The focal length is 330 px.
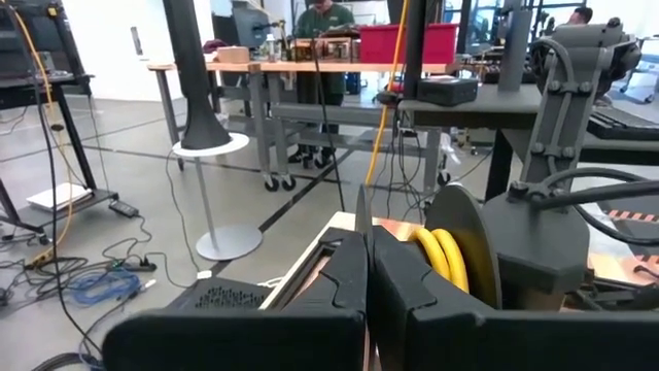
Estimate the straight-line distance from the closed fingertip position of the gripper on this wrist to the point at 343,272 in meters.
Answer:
0.04

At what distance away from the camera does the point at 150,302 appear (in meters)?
1.62

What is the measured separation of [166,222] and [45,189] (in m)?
1.06

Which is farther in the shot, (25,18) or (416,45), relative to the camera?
(25,18)

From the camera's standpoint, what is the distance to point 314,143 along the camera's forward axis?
2678 mm

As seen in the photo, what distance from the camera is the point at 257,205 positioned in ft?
8.27

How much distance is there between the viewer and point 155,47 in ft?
16.75

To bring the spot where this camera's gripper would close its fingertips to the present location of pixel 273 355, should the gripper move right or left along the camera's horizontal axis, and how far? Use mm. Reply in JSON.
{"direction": "left", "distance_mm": 16}

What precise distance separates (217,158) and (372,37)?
222.8 cm

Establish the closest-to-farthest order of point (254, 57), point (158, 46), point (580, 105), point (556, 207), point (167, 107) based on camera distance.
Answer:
point (556, 207) → point (580, 105) → point (254, 57) → point (167, 107) → point (158, 46)

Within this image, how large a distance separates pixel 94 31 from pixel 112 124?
1582mm

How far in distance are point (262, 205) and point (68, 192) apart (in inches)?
54.02

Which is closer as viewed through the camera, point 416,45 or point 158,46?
point 416,45

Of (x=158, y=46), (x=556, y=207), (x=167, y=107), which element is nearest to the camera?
(x=556, y=207)

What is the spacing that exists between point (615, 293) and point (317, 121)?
2.03 m

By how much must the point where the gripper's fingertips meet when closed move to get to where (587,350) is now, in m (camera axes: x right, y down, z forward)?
(0.017, -0.002, -0.074)

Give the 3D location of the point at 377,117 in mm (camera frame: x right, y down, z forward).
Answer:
(293, -458, 2163)

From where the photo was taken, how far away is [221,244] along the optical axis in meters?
2.00

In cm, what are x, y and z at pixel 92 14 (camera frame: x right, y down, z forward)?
(-337.7, -244.4, 463.8)

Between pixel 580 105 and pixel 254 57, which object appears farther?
pixel 254 57

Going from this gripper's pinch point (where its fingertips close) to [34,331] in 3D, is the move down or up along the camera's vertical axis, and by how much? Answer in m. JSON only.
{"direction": "down", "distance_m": 0.614}

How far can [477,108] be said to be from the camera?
817 millimetres

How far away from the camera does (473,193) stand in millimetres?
2565

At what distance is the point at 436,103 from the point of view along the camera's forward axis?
859mm

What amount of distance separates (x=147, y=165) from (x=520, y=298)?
12.267ft

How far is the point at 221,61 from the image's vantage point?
2.42 m

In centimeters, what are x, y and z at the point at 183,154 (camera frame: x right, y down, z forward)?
(-74.1, -17.3, 166.0)
